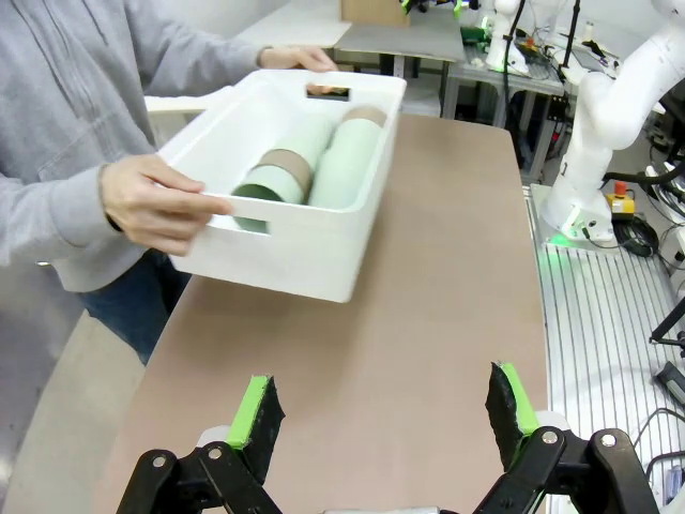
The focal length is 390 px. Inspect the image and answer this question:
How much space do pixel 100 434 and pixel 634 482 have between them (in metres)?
1.71

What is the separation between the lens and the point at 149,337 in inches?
31.24

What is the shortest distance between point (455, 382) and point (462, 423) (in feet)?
0.20

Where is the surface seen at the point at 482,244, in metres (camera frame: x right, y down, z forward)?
(0.257, -0.036, 0.689)

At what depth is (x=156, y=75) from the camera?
61.8 cm

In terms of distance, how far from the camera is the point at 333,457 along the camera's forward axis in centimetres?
45.0

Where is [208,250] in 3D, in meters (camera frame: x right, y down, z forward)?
(-0.154, -0.016, 0.426)

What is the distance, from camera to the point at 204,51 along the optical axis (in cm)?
60.5

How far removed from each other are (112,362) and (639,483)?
1828 mm

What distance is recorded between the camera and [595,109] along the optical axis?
621mm

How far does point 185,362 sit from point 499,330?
0.48 meters

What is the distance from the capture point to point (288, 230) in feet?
1.25

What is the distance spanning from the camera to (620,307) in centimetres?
74.3

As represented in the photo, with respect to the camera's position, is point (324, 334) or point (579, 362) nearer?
point (324, 334)

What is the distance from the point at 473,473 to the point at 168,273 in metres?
0.74

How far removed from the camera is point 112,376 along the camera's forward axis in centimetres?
143.3

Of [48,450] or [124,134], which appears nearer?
[124,134]

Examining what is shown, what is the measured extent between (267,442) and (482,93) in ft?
8.71

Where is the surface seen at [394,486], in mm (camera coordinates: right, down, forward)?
(63, 273, 422)

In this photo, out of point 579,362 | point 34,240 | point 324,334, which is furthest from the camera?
point 579,362

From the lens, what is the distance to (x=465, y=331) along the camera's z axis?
569mm

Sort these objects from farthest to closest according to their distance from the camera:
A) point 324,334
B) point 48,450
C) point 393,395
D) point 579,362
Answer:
point 48,450 > point 579,362 > point 324,334 > point 393,395
